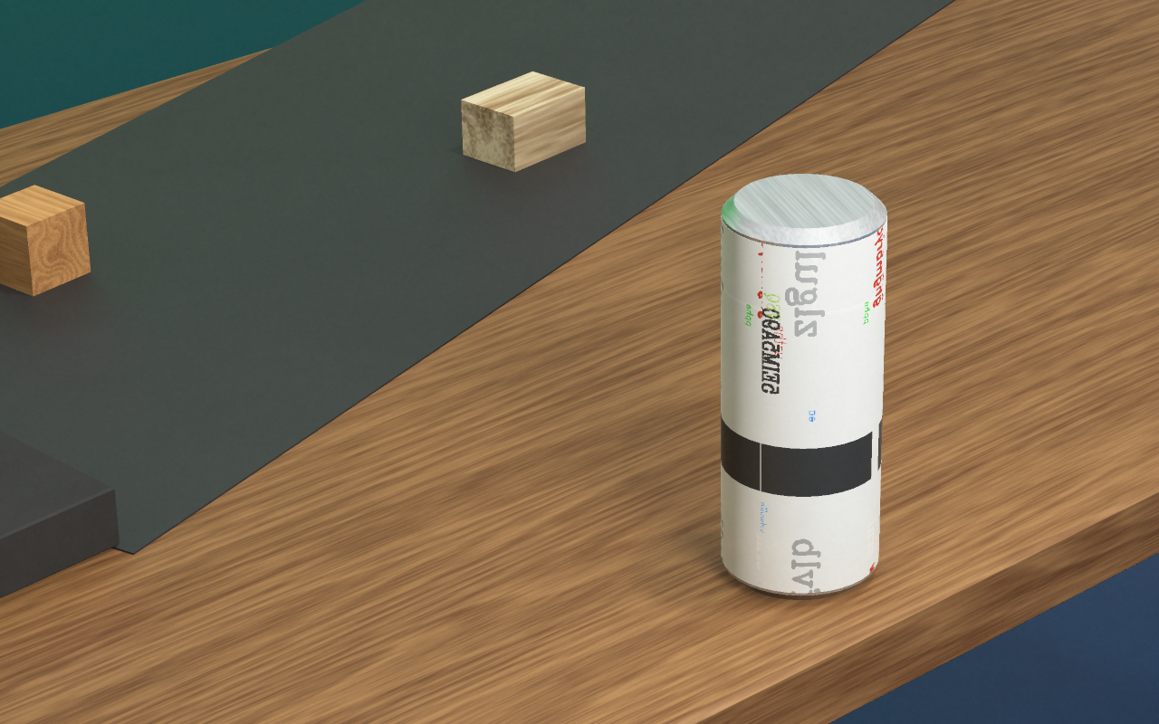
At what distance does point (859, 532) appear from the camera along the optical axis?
1058 millimetres

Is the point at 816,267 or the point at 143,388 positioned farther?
the point at 143,388

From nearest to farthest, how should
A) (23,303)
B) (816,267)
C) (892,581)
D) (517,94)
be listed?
1. (816,267)
2. (892,581)
3. (23,303)
4. (517,94)

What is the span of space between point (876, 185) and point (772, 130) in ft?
0.253

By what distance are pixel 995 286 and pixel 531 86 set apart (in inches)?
9.83

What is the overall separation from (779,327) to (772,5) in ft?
1.962

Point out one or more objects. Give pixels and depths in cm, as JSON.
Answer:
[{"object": "block", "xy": [42, 240], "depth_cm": 128.9}]

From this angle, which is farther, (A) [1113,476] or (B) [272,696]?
(A) [1113,476]

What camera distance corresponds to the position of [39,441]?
1178 mm

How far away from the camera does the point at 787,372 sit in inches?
40.35

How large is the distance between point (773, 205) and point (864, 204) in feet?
0.095

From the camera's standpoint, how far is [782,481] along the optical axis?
3.420 ft

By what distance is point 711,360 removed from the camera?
1231 mm

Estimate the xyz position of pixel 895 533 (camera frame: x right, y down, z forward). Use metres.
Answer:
(0.109, 0.059, 1.105)

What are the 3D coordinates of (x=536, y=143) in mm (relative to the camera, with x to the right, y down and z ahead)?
(-19, -96, 1409)

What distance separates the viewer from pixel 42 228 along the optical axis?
1288 mm

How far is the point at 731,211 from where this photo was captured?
1024mm

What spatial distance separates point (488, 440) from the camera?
1174 mm
